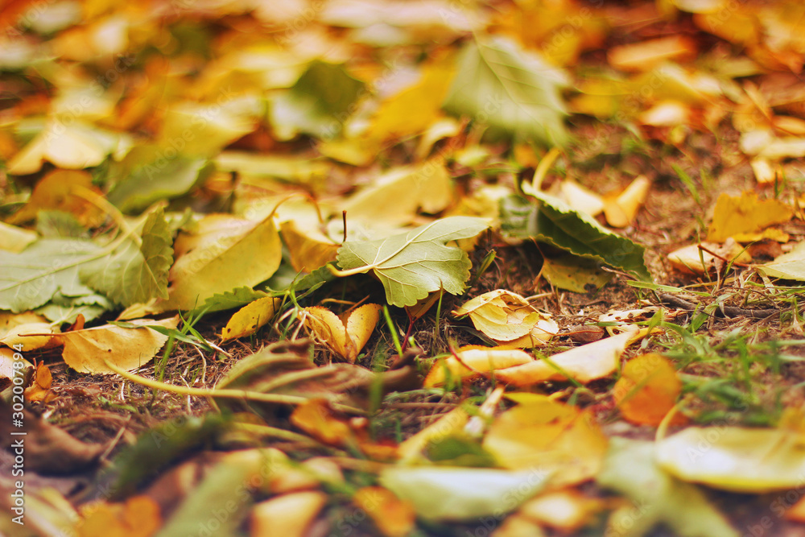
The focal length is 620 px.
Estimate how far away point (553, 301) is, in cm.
29.5
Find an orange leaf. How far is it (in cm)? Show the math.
Position in the image: (647, 389)
Edge pixels: (633, 423), (661, 356)
Size in pixels = sqrt((661 - 633)^2 + (423 - 356)^2) = 73 px
Actual size ≈ 2.6 cm
Distance from the camera = focal length * actual size / size in pixels = 620 * 2.6 / 73 = 22.1 cm
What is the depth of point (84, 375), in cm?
27.5
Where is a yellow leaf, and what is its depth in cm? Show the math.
Position in the image: (572, 363)
Edge pixels: (498, 379), (643, 334)
Size in pixels = sqrt((643 - 498)^2 + (379 - 334)^2) = 152 px
Actual size ≈ 5.9 cm
Distance from the camera = focal length * actual size / size in pixels = 620 * 5.9 / 152 = 24.1 cm
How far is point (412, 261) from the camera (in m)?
0.276
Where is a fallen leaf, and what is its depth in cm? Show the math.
Position in the image: (460, 490)
Edge pixels: (380, 482), (541, 489)
Size in pixels = sqrt((541 - 380)^2 + (489 - 482)^2) = 161 px
Actual size ≈ 5.1 cm
Distance from the camera = focal length * actual size / size in pixels = 620 * 5.1 / 161 = 19.6 cm
